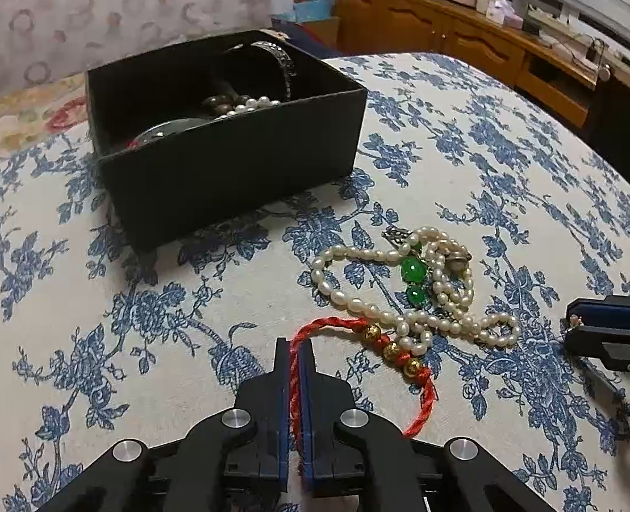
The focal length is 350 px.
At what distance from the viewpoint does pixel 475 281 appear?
6.35 inches

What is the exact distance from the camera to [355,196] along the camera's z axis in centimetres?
19.0

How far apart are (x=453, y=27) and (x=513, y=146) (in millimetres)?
1269

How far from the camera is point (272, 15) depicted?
1.751 metres

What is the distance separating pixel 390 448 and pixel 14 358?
0.158m

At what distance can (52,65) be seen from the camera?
1255mm

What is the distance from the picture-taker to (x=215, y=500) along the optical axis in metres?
0.053

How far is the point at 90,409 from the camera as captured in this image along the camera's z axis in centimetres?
10.5

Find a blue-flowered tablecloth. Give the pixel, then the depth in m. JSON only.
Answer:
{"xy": [11, 274], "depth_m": 0.135}

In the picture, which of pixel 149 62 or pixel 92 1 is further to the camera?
pixel 92 1

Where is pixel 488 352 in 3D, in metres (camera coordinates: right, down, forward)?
(0.077, 0.042, 0.137)

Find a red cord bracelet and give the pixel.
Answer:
(373, 333)

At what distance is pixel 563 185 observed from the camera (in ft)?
0.763

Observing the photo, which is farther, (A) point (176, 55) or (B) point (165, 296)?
(A) point (176, 55)

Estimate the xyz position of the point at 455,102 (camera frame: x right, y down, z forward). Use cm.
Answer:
(13.7, -14.7, 29.5)

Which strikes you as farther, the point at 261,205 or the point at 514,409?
the point at 261,205

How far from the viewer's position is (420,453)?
0.072m

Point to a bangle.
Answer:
(280, 53)

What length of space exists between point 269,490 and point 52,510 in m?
0.048

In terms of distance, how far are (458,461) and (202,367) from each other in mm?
96

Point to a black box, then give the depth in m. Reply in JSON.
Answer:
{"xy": [232, 172], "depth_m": 0.150}

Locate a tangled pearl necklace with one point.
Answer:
(453,325)
